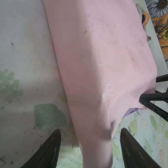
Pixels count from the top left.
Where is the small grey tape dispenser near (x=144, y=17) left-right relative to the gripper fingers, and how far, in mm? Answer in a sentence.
The off-center distance of the small grey tape dispenser near (x=144, y=17) from the gripper centerline is 168 millimetres right.
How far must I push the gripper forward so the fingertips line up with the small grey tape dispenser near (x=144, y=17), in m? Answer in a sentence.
The forward offset of the small grey tape dispenser near (x=144, y=17) from the gripper's fingertips along the approach axis is 0.28 metres.
